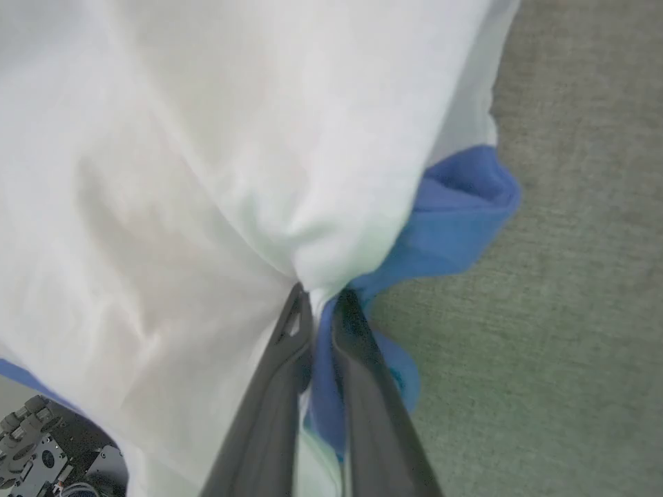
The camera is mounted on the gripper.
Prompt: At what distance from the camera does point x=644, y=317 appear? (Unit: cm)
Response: Roughly 8.5 cm from the viewpoint.

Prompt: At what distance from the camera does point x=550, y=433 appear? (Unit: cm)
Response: Roughly 9.4 cm from the viewpoint.

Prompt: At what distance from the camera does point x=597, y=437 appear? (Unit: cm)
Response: Roughly 9.0 cm from the viewpoint.

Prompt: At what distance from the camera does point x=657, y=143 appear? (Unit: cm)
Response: Roughly 8.2 cm from the viewpoint.

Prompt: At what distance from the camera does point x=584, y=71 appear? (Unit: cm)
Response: Roughly 8.5 cm from the viewpoint.

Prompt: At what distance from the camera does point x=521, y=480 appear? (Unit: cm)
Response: Roughly 9.7 cm from the viewpoint.

